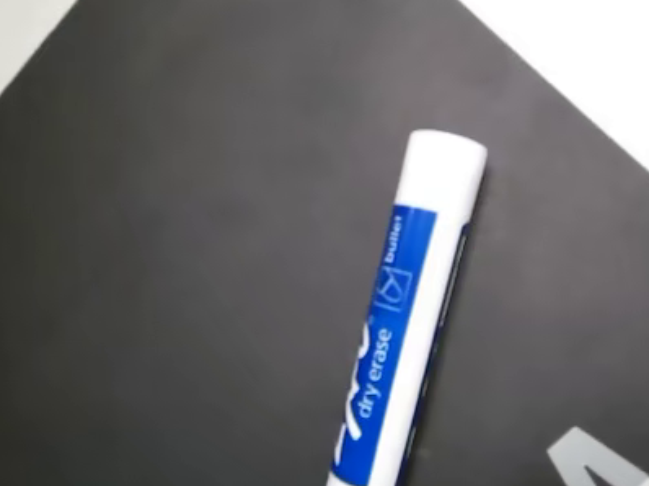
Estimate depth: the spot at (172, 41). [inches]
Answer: 6.3 inches
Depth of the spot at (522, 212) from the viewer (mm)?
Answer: 127 millimeters
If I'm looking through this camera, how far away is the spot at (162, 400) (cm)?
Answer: 15.7 centimeters
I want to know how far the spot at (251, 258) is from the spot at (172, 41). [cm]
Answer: 6.2 centimeters
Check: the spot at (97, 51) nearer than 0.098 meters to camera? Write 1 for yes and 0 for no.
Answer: 0
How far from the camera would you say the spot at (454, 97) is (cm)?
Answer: 13.4 centimeters
